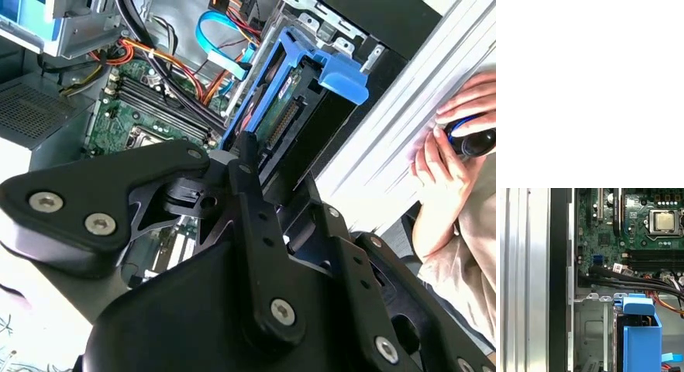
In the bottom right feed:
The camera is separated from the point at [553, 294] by 28.3 cm.
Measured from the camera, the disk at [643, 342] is 12.1 cm away.
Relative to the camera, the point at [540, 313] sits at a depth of 46.2 cm.
